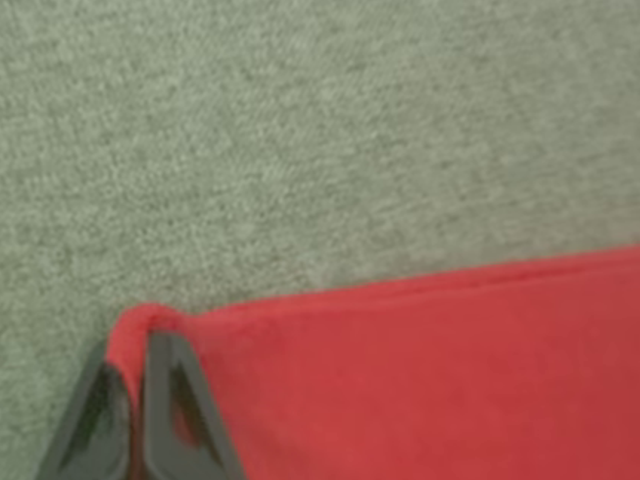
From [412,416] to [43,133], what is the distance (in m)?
0.06

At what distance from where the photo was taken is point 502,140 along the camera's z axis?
4.66 inches

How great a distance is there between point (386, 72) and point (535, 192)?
28 mm

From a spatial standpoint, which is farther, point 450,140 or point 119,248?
point 450,140

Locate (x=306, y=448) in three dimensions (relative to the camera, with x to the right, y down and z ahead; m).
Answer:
(-0.002, 0.027, 0.095)

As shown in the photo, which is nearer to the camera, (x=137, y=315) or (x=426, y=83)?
(x=137, y=315)

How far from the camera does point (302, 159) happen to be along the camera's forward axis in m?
0.10

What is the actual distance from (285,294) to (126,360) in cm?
2.4

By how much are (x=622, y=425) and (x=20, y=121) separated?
9.4 centimetres

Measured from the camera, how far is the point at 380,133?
0.363ft

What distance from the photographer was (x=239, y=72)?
105mm

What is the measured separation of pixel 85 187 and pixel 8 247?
0.01 meters

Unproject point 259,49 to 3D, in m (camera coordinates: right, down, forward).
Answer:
(-0.009, -0.027, 0.107)

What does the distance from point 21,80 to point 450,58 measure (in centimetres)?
6.3

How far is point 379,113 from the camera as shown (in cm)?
11.1

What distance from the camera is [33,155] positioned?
0.09 m

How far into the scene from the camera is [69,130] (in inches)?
3.62

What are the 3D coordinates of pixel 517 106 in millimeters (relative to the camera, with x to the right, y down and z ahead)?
(28, -19, 121)

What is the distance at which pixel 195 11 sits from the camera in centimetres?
10.5

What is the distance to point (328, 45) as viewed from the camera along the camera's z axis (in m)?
0.11
